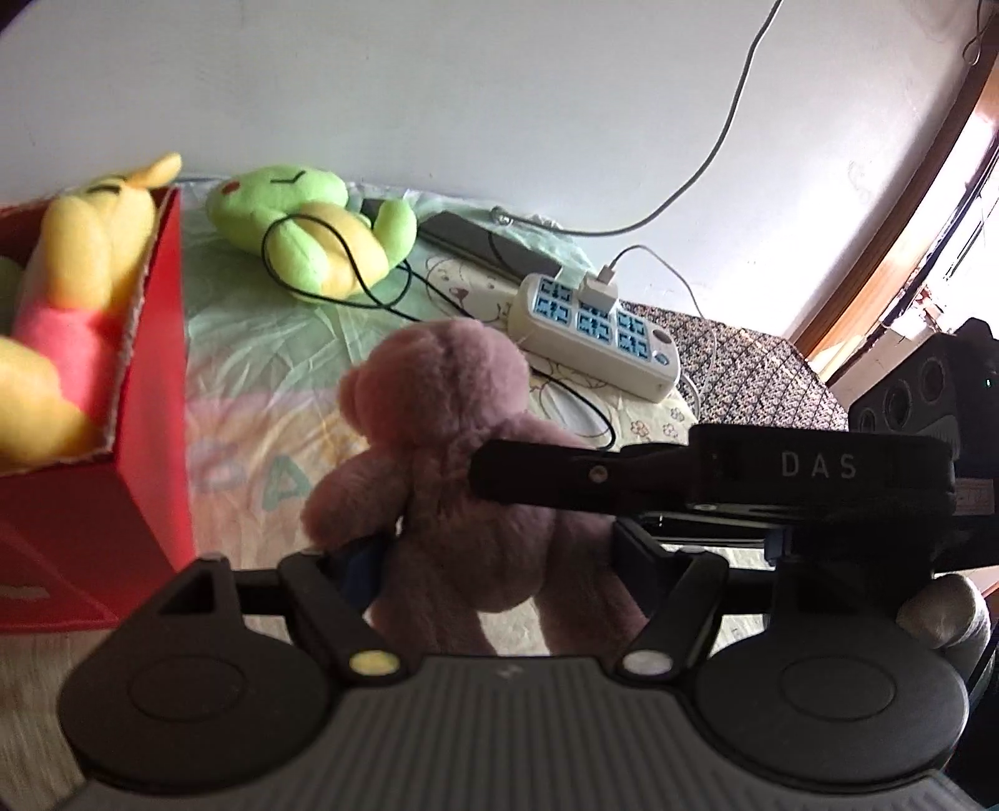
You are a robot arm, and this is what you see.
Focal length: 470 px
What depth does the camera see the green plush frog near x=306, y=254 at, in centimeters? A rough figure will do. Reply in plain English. The camera is separated from the green plush frog near x=306, y=254 by 29 centimeters.
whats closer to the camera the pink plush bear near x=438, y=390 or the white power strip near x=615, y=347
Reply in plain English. The nearer to the camera, of the pink plush bear near x=438, y=390 and the white power strip near x=615, y=347, is the pink plush bear.
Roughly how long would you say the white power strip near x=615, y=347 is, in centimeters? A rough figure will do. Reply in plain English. The estimate for the length of the white power strip near x=615, y=347 is 17 centimeters.
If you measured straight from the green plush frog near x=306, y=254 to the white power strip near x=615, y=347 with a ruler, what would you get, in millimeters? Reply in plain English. Straight-line distance, the green plush frog near x=306, y=254 to the white power strip near x=615, y=347: 266 millimeters.
